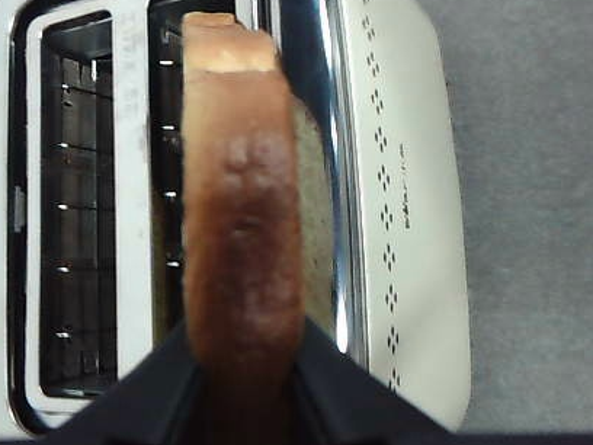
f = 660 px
Distance from camera: which is greater, the surface at 523,310 or the surface at 118,301? Answer in a sentence. I think the surface at 523,310.
Distance from camera: which is greater, the surface at 176,272 or the surface at 69,109? Answer in a sentence. I think the surface at 69,109.
Distance from camera: which is greater, the surface at 416,413 or the surface at 592,130? Answer in a sentence. I think the surface at 592,130.
how far is the surface at 69,109 from the surface at 138,343 in real life
Tell me briefly. Estimated: 106 millimeters.
Where along the depth axis is the surface at 138,343, counting from the camera? Tell me briefly. Somewhere near 224 millimeters.
Distance, the surface at 176,272 to the surface at 118,301? Tell me briefly. ~23 millimeters
Quick check: how far is the surface at 416,413 from the surface at 592,130? Tell me briefly. Around 286 millimeters, point to point.
